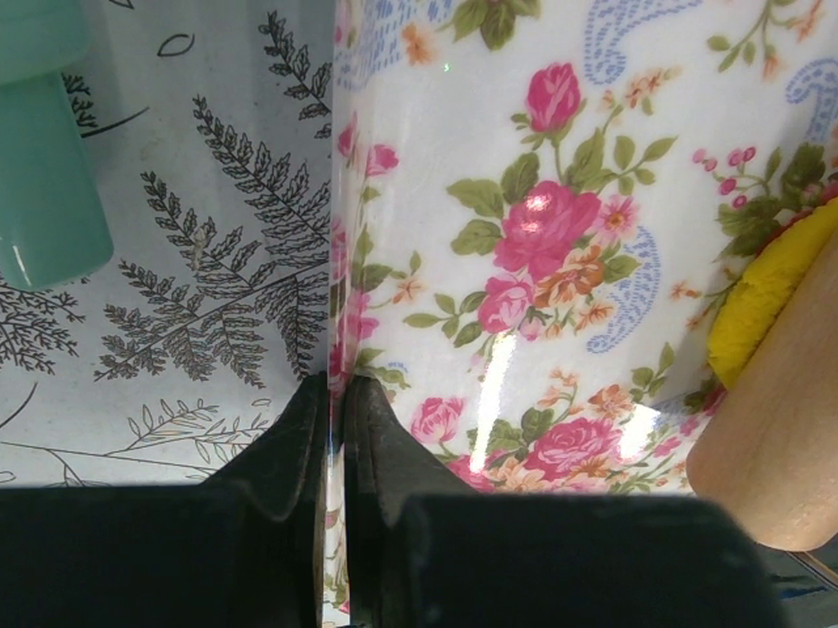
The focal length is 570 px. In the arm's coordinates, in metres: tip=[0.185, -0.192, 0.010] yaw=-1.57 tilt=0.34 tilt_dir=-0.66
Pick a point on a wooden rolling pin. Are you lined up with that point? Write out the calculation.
Wooden rolling pin: pixel (799, 452)
Where the gripper would land: (342, 385)
Error right in the image ≈ 0.110 m
Error up in the image ≈ -0.007 m
Image right, in the arm's axes = (cos(yaw), sin(yaw)) = (cos(-1.57), sin(-1.57)) = (0.001, -1.000)
Image up, in the arm's axes = (-sin(yaw), cos(yaw)) = (1.000, 0.001)
Move = error right × image right + error up × image up = 0.110 × (0.001, -1.000) + (-0.007) × (1.000, 0.001) = (-0.007, -0.110) m
New position = tip + move = (0.185, -0.192) + (-0.007, -0.110) = (0.178, -0.302) m
Length of the move = √((-0.007)² + (-0.110)²) = 0.110 m
Lined up (within 0.02 m)? 0.110 ≥ 0.02, so no
